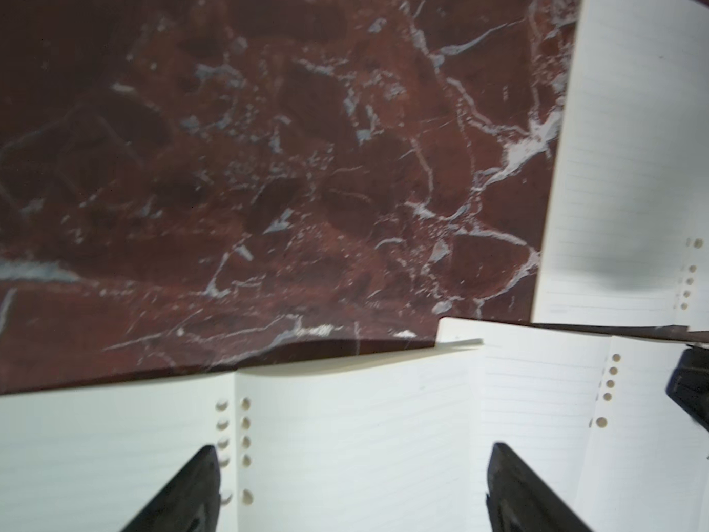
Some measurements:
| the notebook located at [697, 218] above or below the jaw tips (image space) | Above |
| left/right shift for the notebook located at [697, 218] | Right 0.269 m |
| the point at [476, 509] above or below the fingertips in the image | Below |
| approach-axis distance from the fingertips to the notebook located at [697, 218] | 0.191 m |
